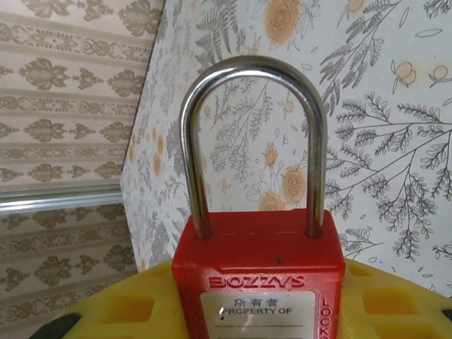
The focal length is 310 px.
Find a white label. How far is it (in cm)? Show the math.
Position in the image: (274, 321)
Opposite edges: (206, 321), (314, 321)
Size in pixels = 314 - 206 = 108 px
Actual size ~ 2.8 cm
Depth = focal length * actual size / size in pixels = 310 * 2.8 / 108 = 8.0 cm
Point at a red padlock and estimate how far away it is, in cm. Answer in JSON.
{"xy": [259, 280], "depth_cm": 7.3}
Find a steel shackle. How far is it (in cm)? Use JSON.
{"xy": [241, 66], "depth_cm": 6.2}
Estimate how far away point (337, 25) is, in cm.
21.3
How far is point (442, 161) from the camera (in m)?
0.16
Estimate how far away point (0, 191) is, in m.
0.70
